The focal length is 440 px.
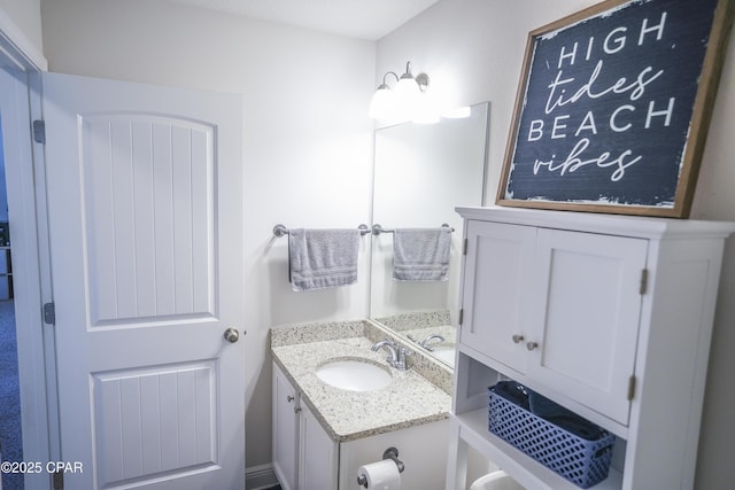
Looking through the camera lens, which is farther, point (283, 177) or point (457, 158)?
point (283, 177)

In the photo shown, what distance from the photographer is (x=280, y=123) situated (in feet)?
7.02

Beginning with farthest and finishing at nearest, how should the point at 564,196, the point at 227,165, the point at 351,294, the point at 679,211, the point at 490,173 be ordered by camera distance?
1. the point at 351,294
2. the point at 227,165
3. the point at 490,173
4. the point at 564,196
5. the point at 679,211

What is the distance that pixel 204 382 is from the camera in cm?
197

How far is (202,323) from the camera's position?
75.9 inches

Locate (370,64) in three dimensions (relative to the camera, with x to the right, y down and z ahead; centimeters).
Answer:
(2, -95, 229)

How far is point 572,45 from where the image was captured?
45.8 inches

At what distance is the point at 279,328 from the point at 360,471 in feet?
3.26

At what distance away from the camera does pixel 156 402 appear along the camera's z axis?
74.4 inches

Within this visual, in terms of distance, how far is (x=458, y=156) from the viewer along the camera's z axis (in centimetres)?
172

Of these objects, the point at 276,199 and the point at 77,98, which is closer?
the point at 77,98

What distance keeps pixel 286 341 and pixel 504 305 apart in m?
1.41

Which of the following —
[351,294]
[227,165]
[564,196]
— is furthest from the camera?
[351,294]

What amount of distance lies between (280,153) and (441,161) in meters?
0.81

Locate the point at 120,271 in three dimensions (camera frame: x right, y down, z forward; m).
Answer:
(-1.01, 0.11, 1.78)

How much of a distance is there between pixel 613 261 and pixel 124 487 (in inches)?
83.4

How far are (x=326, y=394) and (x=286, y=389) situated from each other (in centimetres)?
40

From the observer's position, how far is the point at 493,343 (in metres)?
1.14

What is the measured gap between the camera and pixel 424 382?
5.96 feet

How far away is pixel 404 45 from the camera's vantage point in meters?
2.04

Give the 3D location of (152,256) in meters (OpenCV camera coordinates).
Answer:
(-0.90, 0.05, 1.81)

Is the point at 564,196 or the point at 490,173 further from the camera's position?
the point at 490,173

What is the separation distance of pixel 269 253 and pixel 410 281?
719 mm
